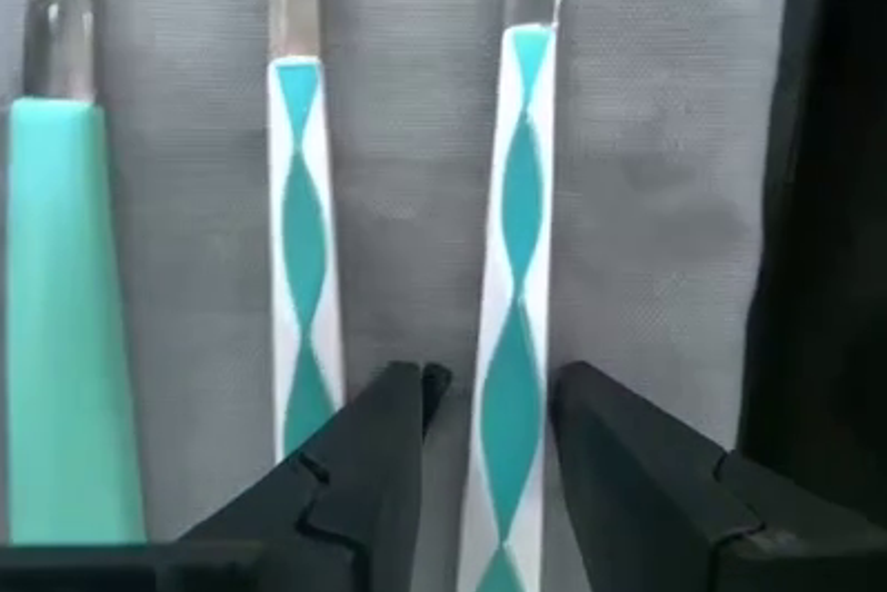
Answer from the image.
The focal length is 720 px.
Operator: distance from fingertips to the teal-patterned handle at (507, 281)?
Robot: About 2.0 cm from the teal-patterned handle at (507, 281).
